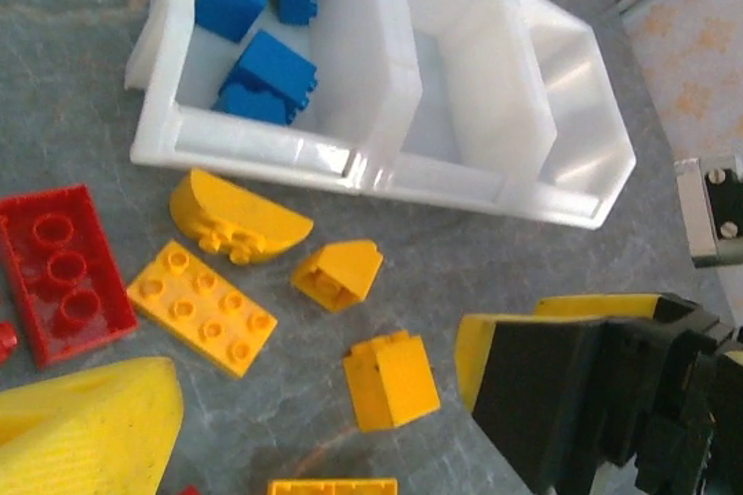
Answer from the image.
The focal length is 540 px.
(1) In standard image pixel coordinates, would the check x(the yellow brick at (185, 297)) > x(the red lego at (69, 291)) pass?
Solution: yes
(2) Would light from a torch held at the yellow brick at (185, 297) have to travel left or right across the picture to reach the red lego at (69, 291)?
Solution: left
